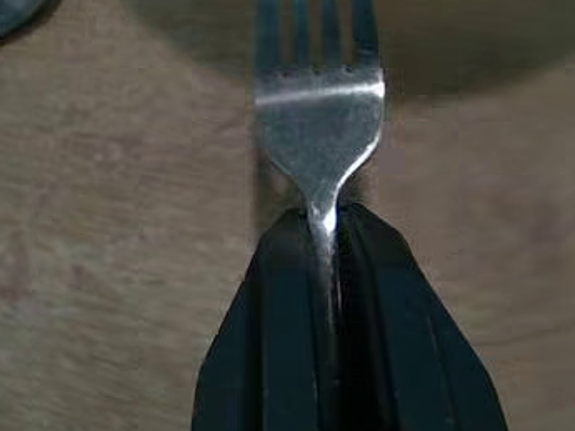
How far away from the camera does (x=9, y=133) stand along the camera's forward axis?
5.83 inches

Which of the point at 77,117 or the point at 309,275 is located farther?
the point at 77,117

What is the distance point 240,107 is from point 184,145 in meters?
0.02

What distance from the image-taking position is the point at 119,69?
15.7 cm

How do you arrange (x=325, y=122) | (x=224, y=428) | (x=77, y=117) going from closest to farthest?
(x=224, y=428)
(x=325, y=122)
(x=77, y=117)

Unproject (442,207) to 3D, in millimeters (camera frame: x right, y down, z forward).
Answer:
(31, -2, 139)

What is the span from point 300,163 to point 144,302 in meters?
0.05

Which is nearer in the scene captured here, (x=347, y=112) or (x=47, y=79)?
(x=347, y=112)

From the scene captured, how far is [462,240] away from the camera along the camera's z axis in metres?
0.14

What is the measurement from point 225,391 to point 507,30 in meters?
0.12

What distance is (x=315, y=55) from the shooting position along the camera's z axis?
12.5cm

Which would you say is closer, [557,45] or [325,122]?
[325,122]

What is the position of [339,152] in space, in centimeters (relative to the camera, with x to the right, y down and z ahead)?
(0.8, -1.0, 10.6)

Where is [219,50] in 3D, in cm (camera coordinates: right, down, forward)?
(-1.6, -4.0, 15.9)

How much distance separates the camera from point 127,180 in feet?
0.47

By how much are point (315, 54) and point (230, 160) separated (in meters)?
0.03

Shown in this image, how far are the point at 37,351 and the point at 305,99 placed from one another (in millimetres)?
69

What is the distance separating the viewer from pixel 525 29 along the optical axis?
161 millimetres

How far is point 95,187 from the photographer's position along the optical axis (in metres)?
0.14

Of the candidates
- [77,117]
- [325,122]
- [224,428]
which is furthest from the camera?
[77,117]

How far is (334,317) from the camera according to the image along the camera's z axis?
0.09m

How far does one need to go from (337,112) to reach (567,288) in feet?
0.19

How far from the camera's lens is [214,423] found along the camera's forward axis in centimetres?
7.0
